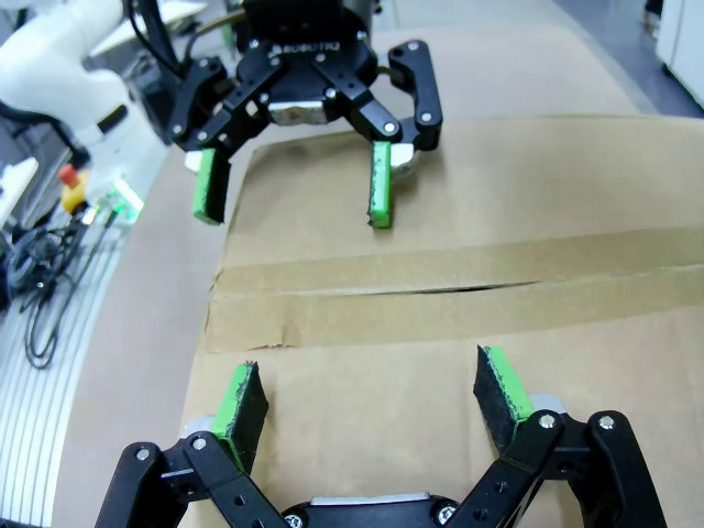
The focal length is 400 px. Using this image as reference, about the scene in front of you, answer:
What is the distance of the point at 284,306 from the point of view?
6.97 inches

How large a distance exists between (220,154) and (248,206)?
3.5cm

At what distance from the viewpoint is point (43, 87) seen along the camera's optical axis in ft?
1.17

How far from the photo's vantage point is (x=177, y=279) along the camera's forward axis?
348 mm

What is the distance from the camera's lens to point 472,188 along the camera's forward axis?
0.20 metres

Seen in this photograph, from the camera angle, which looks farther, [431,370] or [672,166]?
[672,166]

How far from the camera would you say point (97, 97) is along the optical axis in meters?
0.44

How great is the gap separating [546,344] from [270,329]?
0.12 metres

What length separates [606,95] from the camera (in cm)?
38.7

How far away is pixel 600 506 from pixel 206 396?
15.0 cm

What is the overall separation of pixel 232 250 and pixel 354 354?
0.09 meters

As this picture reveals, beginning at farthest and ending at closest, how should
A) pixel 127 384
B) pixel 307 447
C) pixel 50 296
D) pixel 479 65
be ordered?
pixel 50 296 → pixel 479 65 → pixel 127 384 → pixel 307 447

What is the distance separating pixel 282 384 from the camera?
156 mm

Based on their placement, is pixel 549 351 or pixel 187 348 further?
pixel 187 348

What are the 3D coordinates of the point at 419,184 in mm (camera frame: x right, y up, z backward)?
(35, 46, -206)

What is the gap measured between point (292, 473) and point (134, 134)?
1.946 ft

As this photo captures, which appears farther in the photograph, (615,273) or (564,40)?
(564,40)

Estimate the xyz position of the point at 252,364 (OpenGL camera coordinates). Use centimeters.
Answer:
(-3.5, -3.2, -13.4)

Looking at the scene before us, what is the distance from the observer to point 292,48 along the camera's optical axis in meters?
0.20

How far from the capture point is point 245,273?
0.632ft

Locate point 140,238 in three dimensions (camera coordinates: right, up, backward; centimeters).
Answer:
(-23.3, 3.7, -39.5)

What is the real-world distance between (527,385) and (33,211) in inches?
118.42

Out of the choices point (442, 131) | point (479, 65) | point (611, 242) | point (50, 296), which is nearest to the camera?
point (611, 242)
